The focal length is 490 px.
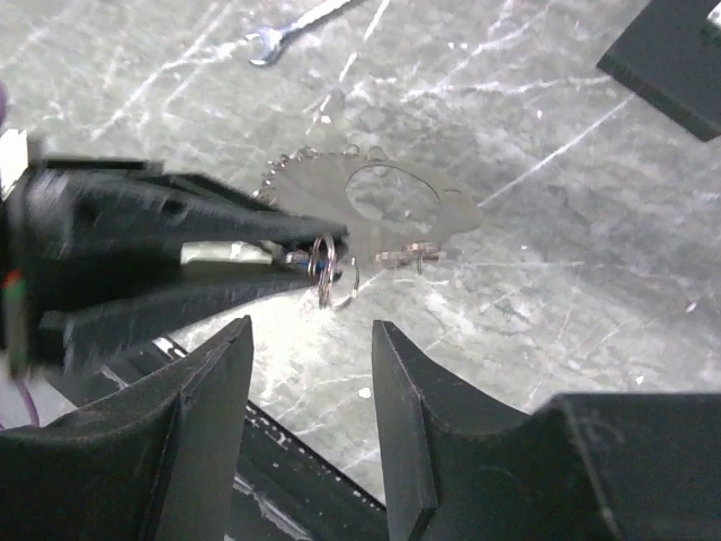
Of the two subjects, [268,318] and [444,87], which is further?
[268,318]

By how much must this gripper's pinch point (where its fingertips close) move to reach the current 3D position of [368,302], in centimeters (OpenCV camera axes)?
(2.1, 1.0, 28.2)

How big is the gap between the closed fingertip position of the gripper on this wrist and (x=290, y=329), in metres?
0.30

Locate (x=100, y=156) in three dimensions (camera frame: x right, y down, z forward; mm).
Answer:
(-264, -116, 478)

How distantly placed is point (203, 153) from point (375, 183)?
0.555ft

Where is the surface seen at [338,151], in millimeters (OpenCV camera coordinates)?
(-20, -105, 431)

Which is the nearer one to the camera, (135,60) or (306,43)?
(306,43)

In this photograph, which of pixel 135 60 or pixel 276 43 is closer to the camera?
pixel 276 43

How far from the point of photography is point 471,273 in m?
0.41

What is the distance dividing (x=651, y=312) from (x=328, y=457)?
0.959 feet

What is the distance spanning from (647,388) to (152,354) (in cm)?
43.3

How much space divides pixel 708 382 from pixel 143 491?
17.28 inches

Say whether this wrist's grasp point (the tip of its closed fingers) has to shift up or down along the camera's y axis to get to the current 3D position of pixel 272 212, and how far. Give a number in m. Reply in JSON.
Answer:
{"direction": "up", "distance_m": 0.045}

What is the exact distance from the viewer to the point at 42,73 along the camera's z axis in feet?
1.61

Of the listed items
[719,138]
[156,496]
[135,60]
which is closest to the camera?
[156,496]

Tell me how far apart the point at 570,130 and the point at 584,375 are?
0.20m

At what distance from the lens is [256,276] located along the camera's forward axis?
0.20 m

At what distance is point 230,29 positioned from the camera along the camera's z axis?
0.45m

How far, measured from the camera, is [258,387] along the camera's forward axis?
0.45 metres

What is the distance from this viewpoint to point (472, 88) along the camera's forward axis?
16.18 inches

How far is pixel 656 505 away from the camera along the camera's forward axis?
0.100 ft

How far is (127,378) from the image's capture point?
0.47m

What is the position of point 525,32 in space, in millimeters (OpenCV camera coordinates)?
(133, -194, 402)

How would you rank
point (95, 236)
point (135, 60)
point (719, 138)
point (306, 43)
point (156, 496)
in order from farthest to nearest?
point (135, 60) → point (306, 43) → point (719, 138) → point (95, 236) → point (156, 496)

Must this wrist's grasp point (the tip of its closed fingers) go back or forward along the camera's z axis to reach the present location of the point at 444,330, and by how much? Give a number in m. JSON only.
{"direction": "forward", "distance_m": 0.270}

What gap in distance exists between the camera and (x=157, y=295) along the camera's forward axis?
0.17 m

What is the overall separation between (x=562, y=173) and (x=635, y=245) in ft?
0.26
